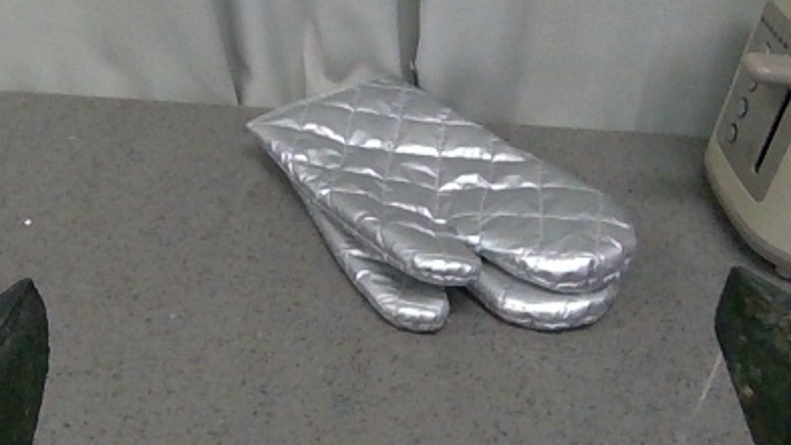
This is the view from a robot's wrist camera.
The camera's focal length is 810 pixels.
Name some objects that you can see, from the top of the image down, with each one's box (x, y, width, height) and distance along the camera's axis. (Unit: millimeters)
1. silver quilted oven mitt: [250, 79, 386, 251]; 571 mm
2. silver quilted oven mitt: [296, 189, 322, 143]; 485 mm

